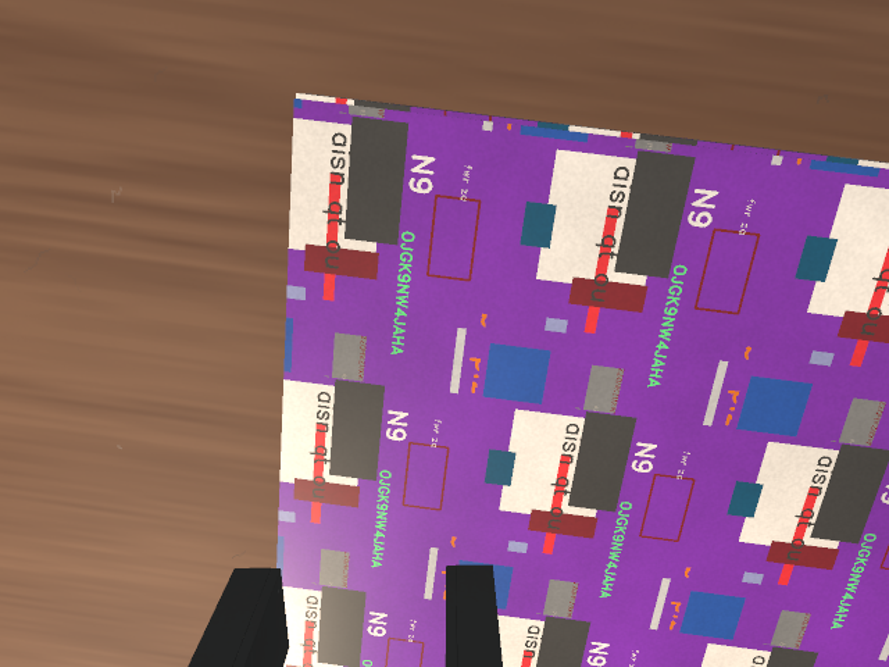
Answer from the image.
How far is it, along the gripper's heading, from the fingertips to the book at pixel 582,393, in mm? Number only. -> 61
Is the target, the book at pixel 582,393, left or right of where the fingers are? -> right
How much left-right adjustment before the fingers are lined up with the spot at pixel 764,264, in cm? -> right by 7
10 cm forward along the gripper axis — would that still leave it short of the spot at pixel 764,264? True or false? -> false
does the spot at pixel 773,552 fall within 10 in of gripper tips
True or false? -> true
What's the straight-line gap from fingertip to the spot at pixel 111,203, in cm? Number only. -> 11
